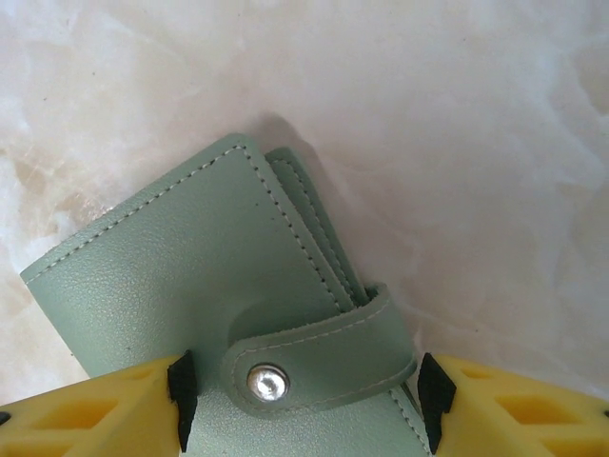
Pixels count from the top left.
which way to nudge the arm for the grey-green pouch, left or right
Left
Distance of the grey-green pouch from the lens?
About 3.5 in
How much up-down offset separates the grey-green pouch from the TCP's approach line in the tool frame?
Up: 1.1 in
